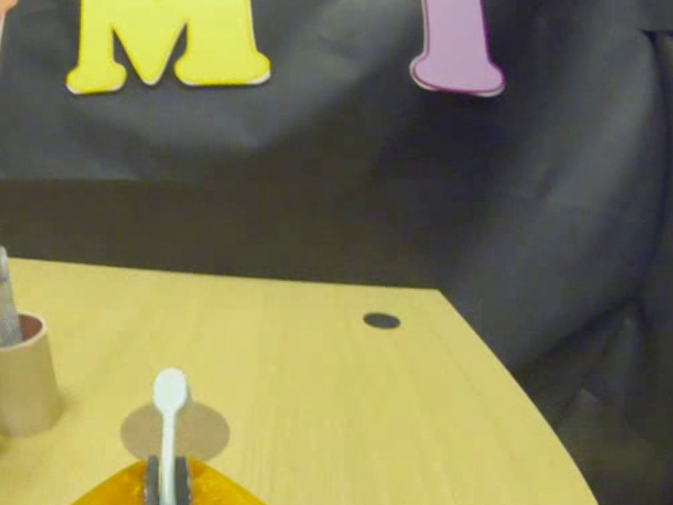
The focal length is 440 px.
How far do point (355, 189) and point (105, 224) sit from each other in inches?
17.40

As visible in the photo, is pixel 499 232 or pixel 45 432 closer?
pixel 45 432

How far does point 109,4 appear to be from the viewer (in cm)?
61.0

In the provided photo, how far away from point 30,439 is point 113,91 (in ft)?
2.15

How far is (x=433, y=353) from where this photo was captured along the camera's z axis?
1.748 ft

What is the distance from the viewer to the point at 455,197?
2.252 ft

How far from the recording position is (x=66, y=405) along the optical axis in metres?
0.32

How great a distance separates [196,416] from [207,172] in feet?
1.52

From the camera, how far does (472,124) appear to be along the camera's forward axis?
25.28 inches

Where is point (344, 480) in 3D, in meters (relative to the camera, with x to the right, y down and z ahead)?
(0.022, 0.200, 0.304)

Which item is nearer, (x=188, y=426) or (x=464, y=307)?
(x=188, y=426)

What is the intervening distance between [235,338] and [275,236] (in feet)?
0.82

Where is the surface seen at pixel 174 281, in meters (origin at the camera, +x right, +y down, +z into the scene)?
(-0.265, 0.054, 0.676)

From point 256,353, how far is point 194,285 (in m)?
0.24

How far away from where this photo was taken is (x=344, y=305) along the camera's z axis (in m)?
0.66

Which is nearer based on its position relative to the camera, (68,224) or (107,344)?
(107,344)

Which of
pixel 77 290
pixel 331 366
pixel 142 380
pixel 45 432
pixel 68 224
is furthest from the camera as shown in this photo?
pixel 68 224

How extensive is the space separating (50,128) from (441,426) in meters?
0.82

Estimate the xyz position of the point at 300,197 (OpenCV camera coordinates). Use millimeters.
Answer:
(-56, -99, 695)

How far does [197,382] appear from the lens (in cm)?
40.9

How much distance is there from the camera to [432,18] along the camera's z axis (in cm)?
57.7

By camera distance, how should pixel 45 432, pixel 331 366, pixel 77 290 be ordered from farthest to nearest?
pixel 77 290
pixel 331 366
pixel 45 432

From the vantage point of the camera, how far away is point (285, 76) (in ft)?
2.10
